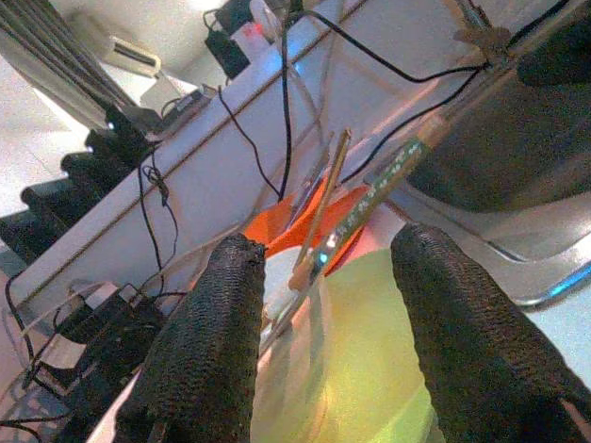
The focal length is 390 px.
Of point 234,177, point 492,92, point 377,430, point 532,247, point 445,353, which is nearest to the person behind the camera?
point 445,353

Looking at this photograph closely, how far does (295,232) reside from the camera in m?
0.343

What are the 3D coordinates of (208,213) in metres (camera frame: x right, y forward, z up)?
(-0.140, 0.613, 0.012)

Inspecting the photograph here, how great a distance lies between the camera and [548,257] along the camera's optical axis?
184 millimetres

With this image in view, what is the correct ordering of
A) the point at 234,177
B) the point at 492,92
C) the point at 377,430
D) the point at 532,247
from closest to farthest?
1. the point at 377,430
2. the point at 532,247
3. the point at 492,92
4. the point at 234,177

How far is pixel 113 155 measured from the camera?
0.652m

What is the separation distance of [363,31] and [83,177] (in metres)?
0.526

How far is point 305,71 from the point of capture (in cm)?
55.1

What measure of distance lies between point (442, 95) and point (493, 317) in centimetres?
56.7

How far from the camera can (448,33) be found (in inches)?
21.58

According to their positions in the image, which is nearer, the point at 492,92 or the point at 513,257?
the point at 513,257

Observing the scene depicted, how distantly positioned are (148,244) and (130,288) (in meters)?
0.078

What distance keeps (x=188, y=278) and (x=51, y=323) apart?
25.5cm

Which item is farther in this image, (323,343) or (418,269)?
(323,343)

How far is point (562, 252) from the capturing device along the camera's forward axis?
0.180 meters

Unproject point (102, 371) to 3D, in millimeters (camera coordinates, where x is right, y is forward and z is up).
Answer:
(-209, 408, -163)

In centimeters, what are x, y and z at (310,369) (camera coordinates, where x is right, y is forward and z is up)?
(0.6, 15.8, -6.2)

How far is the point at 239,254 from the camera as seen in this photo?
8.5cm

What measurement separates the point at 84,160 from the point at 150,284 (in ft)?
0.816

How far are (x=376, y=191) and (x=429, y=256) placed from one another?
0.054 m

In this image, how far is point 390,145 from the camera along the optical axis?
0.575m

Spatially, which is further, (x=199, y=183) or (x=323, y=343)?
(x=199, y=183)

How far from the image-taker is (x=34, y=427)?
1.845 feet
